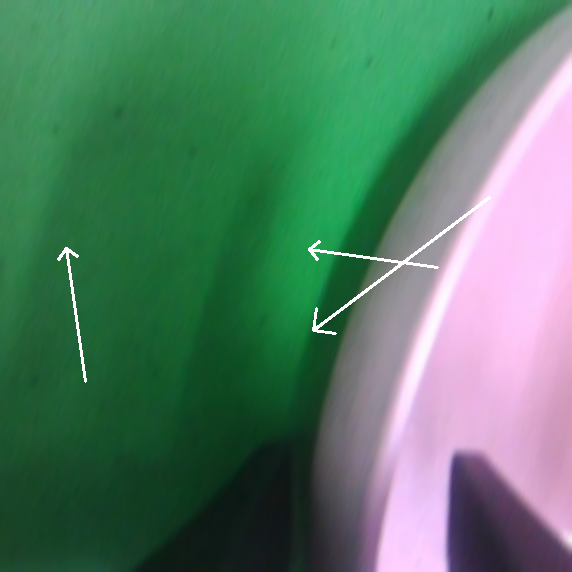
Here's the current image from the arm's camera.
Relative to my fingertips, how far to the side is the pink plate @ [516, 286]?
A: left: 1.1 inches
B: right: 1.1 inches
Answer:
B: right: 1.1 inches
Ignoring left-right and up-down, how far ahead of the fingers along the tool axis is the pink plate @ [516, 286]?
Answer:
1.1 inches
